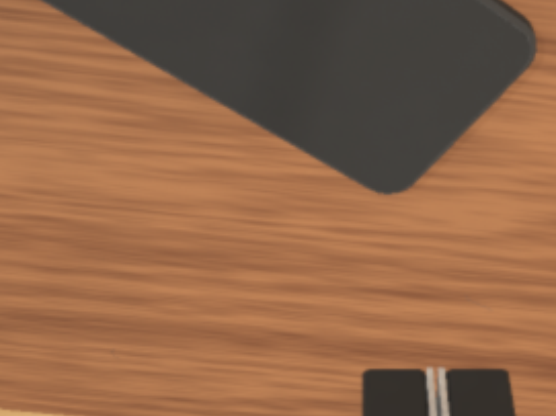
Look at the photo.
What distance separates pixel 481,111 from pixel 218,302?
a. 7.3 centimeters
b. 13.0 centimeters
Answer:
b
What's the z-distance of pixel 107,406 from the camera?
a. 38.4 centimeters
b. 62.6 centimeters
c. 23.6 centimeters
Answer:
a
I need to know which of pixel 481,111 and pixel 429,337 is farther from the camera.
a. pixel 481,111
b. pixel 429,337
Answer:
b
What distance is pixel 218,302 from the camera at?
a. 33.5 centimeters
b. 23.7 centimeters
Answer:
a
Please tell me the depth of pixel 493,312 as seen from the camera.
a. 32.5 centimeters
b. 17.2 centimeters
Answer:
a
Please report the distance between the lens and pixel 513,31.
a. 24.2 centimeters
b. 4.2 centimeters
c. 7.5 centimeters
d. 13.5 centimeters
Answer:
a
